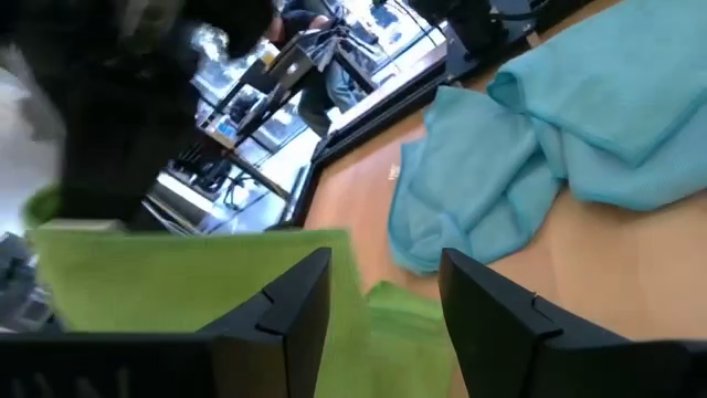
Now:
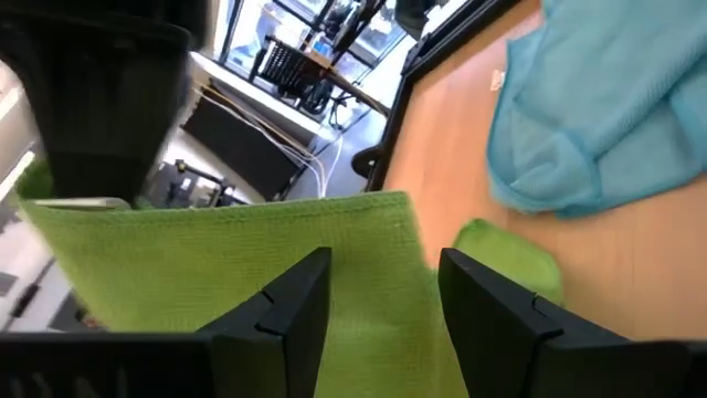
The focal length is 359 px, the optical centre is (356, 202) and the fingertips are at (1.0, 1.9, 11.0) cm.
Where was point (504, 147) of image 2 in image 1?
[402, 222]
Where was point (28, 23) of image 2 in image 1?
[90, 93]
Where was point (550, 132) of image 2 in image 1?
[435, 213]
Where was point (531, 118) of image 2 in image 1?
[421, 202]
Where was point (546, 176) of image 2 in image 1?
[434, 244]
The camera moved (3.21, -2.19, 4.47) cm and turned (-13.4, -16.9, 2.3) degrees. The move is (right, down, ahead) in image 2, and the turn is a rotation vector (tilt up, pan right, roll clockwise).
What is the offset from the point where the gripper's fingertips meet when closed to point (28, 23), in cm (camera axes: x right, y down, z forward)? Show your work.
Match in image 1: (90, 93)
Lens distortion: small
Without the rotation = (90, 93) rotated by (13.4, 16.9, -2.3) degrees = (207, 27)
Shift in x = 207 - 28 = 179 px
Pixels from centre = 207 - 356 = -149 px
Depth = (focal length · move right - pixels from centre · move ahead) / shift = (359 · 3.21 - (-149) · 4.47) / 179 = (1152.39 - (-666.03)) / 179 = 1818.42 / 179 = 10.2 cm
Right of the camera = (x - centre x) · depth / focal length = (28 - 356) · 10.2 / 359 = -9.3 cm
Down from the camera = (y - centre y) · depth / focal length = (23 - 202) · 10.2 / 359 = -5.1 cm
From the fingertips = (right, down, depth) - fingertips = (-9.3, -5.1, 10.2) - (1.0, 1.9, 11.0) = (-10.3, -7.0, -0.8) cm
Would the fingertips close on that exact spot? no
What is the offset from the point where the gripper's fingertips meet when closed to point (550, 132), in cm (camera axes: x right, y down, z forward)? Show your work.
Match in image 1: (435, 213)
Lens distortion: small, but the point shifts too little to triangulate reliably
Estimated depth ≈ 27.6 cm
Right of the camera ≈ 15.1 cm
Down from the camera ≈ -5.5 cm
From the fingertips = (right, down, depth) - fingertips = (15.1, -5.5, 27.6) - (1.0, 1.9, 11.0) = (14.1, -7.4, 16.6) cm
Would the fingertips close on that exact spot? no
